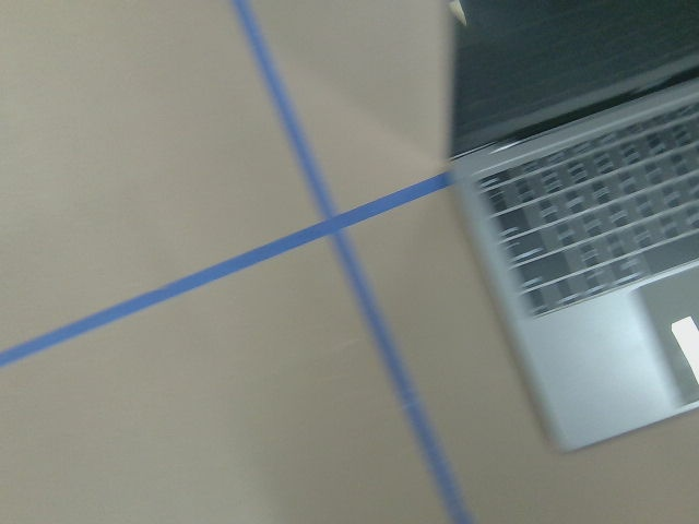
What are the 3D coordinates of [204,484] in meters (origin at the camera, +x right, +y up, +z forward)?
(-0.101, -0.154, 0.354)

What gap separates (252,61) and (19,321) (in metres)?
0.25

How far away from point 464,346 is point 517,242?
80 millimetres

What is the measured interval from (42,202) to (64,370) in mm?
121

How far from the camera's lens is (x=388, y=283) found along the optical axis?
0.35 m

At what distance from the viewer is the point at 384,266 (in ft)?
1.16

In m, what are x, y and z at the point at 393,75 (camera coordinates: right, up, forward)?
(0.031, 0.132, 0.356)

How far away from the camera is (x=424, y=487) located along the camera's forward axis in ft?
1.15

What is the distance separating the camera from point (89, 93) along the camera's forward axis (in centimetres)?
36.2

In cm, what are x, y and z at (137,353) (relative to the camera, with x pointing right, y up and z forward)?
(-14.9, -6.3, 35.7)

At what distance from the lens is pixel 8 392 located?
14.14 inches

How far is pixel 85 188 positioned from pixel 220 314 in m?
0.13

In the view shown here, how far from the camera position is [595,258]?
344mm

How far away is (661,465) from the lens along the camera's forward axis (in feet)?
1.12

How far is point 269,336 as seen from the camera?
0.35m

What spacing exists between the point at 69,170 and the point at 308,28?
19.7 cm

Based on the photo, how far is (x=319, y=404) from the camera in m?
0.35

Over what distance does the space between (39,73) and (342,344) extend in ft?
0.96
